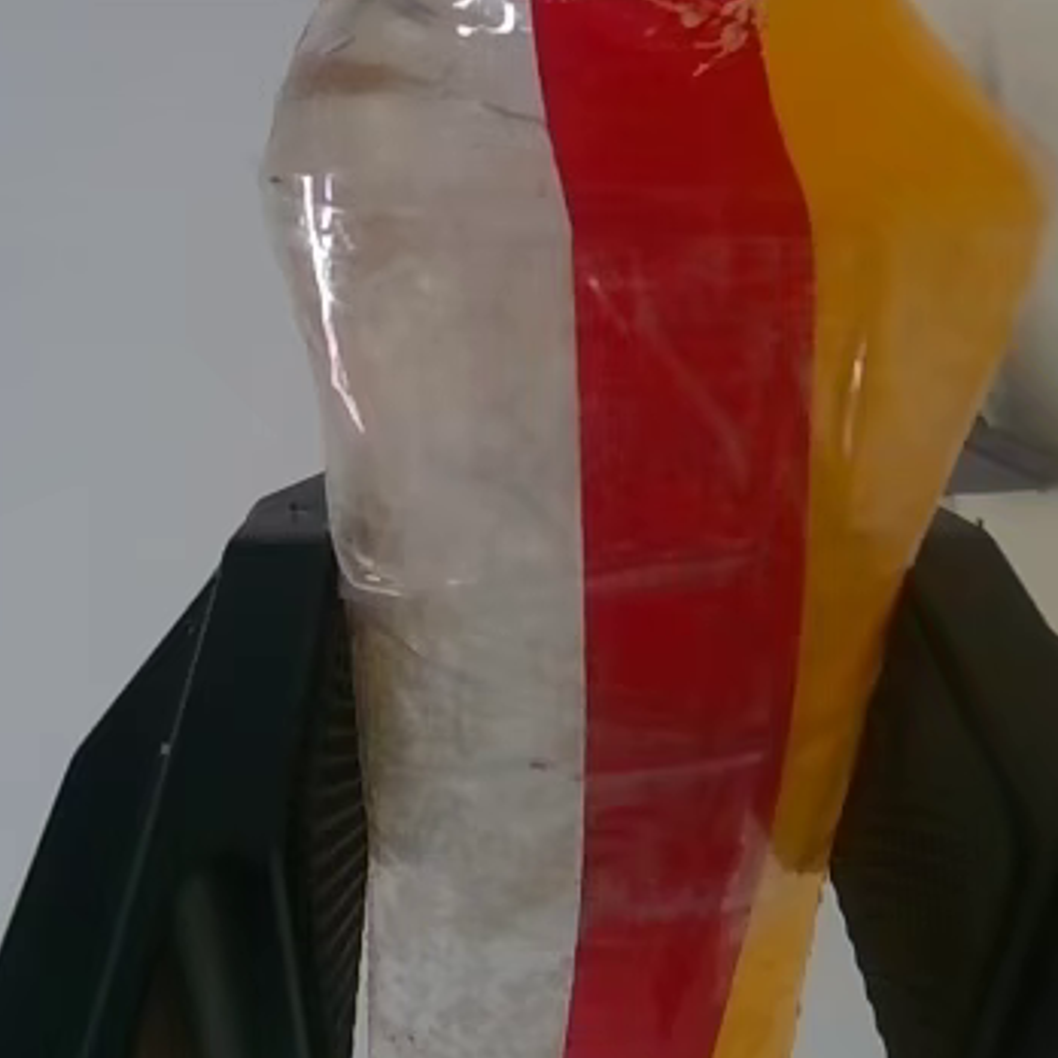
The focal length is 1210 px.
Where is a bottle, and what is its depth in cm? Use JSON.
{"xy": [655, 226], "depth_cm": 6.0}
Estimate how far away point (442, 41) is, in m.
0.07
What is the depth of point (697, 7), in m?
0.06
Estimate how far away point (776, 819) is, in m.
0.08
